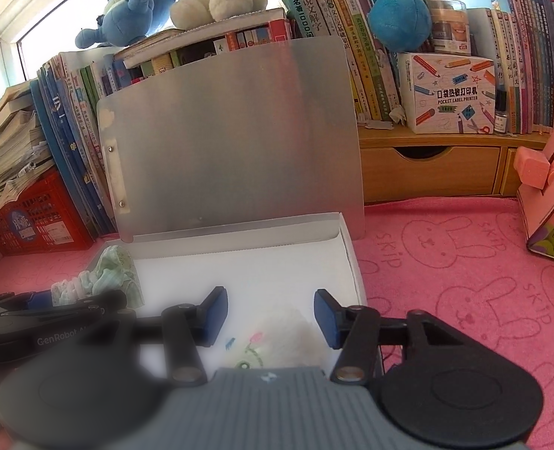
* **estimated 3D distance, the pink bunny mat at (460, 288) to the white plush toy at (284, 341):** 172 mm
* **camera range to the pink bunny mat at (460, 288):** 214 mm
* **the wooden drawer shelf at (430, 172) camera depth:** 299 mm
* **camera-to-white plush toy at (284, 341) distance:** 167 mm
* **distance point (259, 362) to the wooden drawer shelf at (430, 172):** 284 mm
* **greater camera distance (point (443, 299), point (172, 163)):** point (172, 163)
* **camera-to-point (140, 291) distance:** 222 mm
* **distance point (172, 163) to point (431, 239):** 310 mm
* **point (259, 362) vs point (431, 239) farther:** point (431, 239)
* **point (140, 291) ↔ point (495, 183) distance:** 436 mm
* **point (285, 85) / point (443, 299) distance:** 257 mm
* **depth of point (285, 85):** 264 mm
